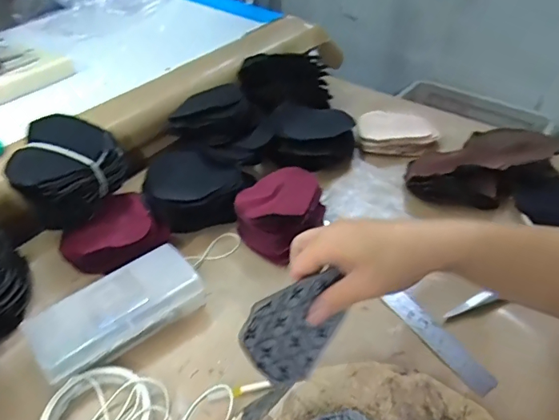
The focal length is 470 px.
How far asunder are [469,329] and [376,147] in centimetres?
30.0

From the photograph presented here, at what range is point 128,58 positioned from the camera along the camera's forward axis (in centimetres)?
82.7

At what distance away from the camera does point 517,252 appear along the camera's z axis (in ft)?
1.127

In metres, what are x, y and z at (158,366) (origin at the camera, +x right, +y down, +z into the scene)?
(-0.116, 0.149, 0.444)

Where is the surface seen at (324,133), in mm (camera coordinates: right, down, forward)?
(63, -107, 649)

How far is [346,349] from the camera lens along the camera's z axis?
1.536ft

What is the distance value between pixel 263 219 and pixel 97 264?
0.194 m

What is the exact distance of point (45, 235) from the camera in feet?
1.789

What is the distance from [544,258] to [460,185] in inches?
9.60

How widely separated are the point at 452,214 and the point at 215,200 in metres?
0.302

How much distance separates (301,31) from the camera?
2.724 feet

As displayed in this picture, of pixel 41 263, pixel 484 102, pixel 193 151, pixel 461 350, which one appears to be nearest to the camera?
pixel 461 350

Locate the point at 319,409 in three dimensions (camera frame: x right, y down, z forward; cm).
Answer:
(3.5, 17.2, 40.0)

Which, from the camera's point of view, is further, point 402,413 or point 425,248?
point 402,413

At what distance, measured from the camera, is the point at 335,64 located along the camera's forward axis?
92.5 centimetres

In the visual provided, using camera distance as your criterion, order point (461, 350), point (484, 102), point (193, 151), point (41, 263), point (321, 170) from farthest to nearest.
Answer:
1. point (484, 102)
2. point (321, 170)
3. point (193, 151)
4. point (41, 263)
5. point (461, 350)

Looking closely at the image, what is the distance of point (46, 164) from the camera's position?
0.487 meters

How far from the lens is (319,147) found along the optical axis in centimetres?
64.7

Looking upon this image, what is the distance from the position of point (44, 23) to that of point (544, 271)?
0.841 meters

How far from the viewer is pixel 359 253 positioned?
13.82 inches

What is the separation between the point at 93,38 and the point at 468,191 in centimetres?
68.0

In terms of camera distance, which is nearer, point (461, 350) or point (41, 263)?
point (461, 350)

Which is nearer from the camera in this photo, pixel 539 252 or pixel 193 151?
pixel 539 252
